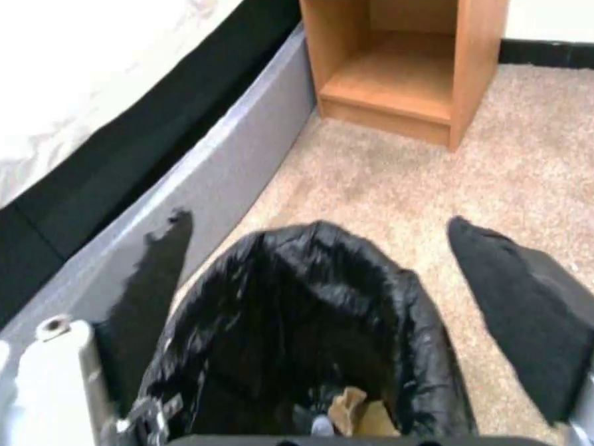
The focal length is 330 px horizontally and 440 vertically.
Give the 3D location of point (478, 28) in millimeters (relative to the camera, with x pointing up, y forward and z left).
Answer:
(317, 705, -393)

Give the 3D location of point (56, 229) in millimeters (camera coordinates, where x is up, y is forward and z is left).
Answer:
(-9, 575, 437)

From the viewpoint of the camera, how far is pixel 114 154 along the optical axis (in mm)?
614

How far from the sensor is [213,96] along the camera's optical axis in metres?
0.744

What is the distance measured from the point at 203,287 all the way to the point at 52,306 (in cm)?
43.7

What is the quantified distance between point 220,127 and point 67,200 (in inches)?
12.62

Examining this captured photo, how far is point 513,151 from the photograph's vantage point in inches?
28.08

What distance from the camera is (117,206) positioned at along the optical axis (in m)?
0.644

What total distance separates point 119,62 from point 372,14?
751 mm

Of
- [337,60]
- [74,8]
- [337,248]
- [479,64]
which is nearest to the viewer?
[337,248]

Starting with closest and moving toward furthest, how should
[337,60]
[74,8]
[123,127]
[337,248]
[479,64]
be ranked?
[337,248]
[74,8]
[123,127]
[479,64]
[337,60]

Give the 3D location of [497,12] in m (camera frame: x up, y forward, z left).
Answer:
(0.379, 0.782, -0.482)

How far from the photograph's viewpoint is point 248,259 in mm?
365

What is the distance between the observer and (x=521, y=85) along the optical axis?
32.39 inches

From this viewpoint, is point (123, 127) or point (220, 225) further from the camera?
point (220, 225)

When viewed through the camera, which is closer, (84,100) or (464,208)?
(84,100)

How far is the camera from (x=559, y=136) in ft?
2.304

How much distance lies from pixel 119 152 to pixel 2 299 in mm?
267

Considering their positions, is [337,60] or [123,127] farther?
[337,60]

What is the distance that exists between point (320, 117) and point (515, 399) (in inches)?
28.19

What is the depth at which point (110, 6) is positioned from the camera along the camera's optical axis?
0.521 m

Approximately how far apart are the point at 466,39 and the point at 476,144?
0.185 m

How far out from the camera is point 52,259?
0.586 metres
